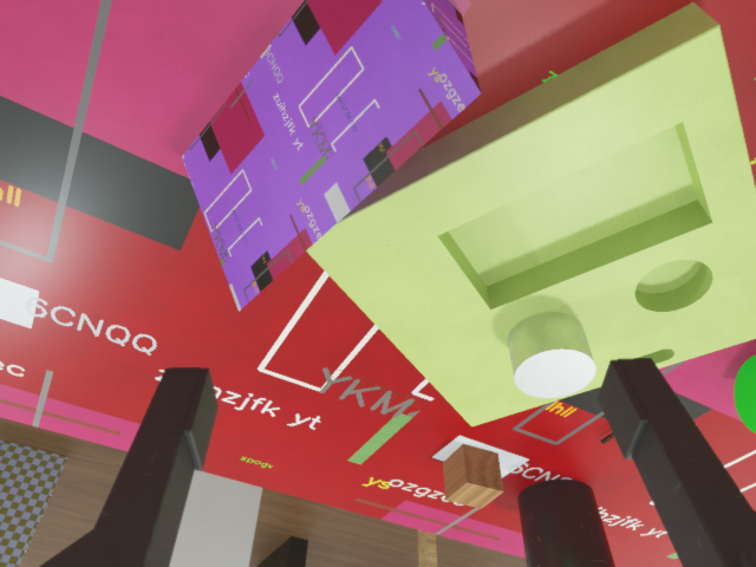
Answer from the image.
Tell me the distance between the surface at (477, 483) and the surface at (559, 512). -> ~3.0 in
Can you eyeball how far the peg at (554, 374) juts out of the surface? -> ~0.9 in
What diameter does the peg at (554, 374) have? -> ~1.4 in
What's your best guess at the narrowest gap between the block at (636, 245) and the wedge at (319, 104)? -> ~0.5 in
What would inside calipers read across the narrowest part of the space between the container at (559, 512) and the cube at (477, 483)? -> ~1.8 in
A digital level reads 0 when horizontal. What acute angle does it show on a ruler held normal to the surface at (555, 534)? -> ~1 deg
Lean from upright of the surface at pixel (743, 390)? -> ~0 deg
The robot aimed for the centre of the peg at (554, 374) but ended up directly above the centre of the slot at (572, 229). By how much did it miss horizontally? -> ~2.6 in
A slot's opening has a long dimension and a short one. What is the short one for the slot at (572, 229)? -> ~2.0 in
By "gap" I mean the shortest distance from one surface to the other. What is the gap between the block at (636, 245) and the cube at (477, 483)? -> ~2.1 in
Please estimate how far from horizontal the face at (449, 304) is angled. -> ~0 deg
